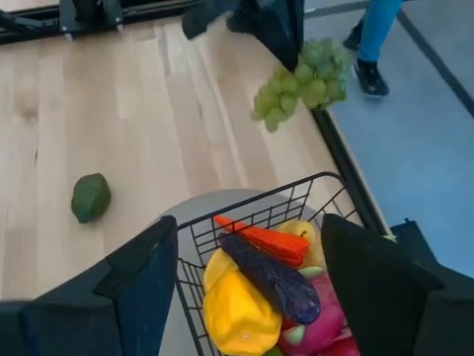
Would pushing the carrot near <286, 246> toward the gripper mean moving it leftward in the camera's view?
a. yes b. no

a

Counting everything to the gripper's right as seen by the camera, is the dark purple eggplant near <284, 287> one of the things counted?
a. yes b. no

a

